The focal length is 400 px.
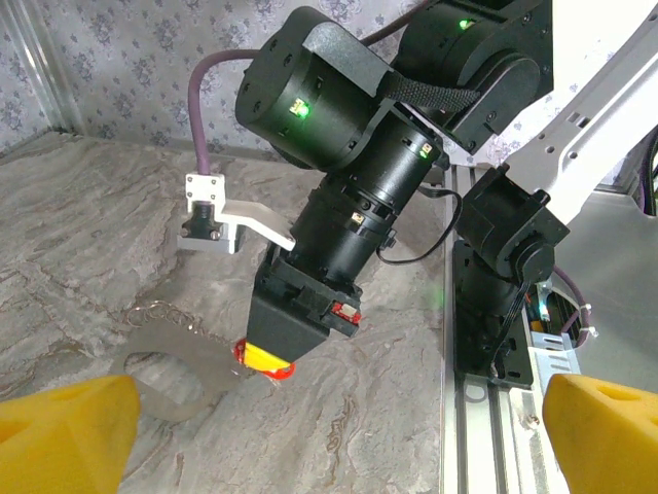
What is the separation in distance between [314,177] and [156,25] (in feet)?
1.180

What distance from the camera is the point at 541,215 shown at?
1.055ft

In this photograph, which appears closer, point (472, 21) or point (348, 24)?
point (472, 21)

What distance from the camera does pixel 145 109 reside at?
29.54 inches

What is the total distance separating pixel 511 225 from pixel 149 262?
1.288ft

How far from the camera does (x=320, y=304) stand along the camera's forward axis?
239 mm

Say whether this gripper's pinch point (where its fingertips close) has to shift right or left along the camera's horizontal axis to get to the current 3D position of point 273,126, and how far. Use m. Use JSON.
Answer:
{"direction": "left", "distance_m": 0.031}

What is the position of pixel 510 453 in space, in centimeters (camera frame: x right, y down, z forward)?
(14.2, 16.6, 32.2)

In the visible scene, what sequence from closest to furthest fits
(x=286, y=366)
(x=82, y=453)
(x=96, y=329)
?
(x=82, y=453), (x=286, y=366), (x=96, y=329)

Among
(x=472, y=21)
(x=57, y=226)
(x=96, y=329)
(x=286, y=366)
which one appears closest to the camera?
(x=472, y=21)

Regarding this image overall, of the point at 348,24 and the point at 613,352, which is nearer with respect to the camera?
the point at 613,352

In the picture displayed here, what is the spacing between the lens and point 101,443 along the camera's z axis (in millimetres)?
81

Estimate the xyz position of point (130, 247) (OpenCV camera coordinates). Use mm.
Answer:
(-251, 0, 494)

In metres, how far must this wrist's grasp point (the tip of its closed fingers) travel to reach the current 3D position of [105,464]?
0.051

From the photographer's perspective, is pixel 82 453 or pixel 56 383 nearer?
pixel 82 453

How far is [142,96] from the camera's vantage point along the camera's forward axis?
73.5cm

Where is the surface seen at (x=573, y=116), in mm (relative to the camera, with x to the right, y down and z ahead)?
(191, -104, 318)

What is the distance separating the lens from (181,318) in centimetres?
41.4

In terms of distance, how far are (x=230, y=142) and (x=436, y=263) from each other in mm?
468

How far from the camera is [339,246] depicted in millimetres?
252

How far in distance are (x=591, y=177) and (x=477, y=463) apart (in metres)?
0.246

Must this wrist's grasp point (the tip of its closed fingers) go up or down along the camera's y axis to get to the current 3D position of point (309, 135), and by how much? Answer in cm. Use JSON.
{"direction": "up", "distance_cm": 9.2}

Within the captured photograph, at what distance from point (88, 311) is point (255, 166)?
0.337m

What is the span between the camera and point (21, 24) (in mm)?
665

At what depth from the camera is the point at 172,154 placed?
2.218 feet

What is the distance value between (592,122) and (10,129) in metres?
0.861

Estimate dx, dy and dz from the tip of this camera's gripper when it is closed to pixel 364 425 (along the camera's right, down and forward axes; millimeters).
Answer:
(24, 114, 243)
